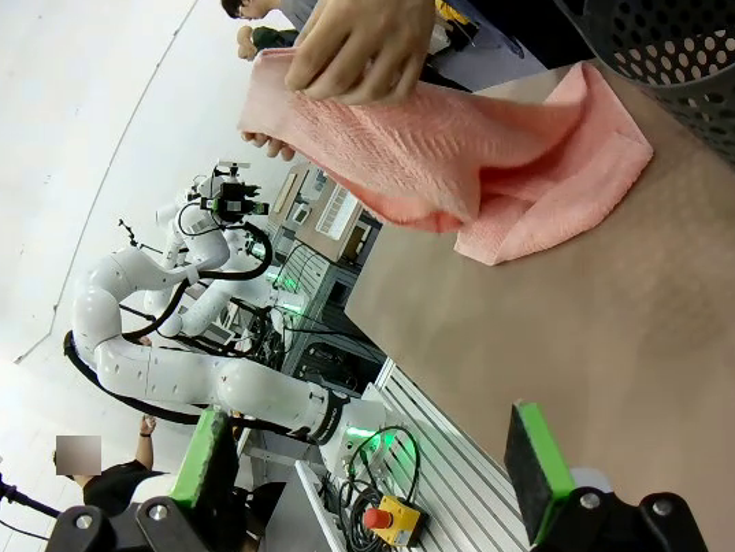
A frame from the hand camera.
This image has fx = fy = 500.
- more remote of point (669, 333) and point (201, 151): Point (201, 151)
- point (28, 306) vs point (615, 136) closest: Point (615, 136)
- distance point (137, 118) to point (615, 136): 345 centimeters
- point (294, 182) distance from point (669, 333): 290 centimeters
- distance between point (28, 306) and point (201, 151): 184 centimeters
